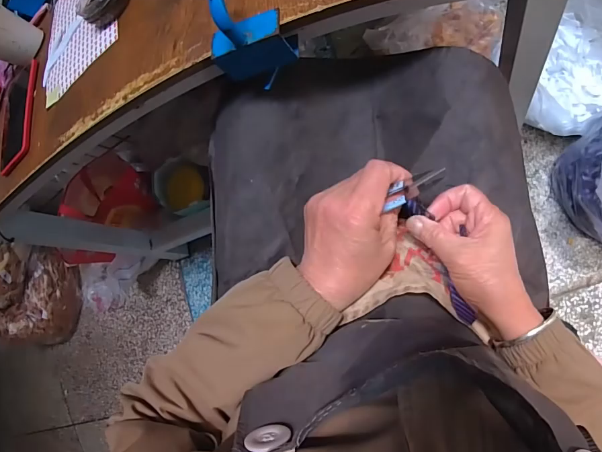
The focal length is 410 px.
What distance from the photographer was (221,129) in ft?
1.531

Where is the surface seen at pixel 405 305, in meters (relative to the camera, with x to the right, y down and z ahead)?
(0.086, 0.065, 0.328)

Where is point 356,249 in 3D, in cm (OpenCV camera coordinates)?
(4.1, 1.7, 30.3)

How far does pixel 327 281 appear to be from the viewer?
1.062 ft

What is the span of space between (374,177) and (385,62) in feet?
0.693

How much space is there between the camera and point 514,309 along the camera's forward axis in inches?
11.37

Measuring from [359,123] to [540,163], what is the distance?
25.28 inches

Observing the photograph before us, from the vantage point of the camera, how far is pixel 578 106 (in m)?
0.742

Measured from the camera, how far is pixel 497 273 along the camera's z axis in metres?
0.291

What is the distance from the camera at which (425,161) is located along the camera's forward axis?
0.381 meters

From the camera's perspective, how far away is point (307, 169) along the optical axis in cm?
45.5

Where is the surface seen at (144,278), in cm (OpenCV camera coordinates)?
(-52.3, 14.7, 127.9)

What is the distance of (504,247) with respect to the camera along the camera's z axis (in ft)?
0.987

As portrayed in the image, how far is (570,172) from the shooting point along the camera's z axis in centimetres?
75.4
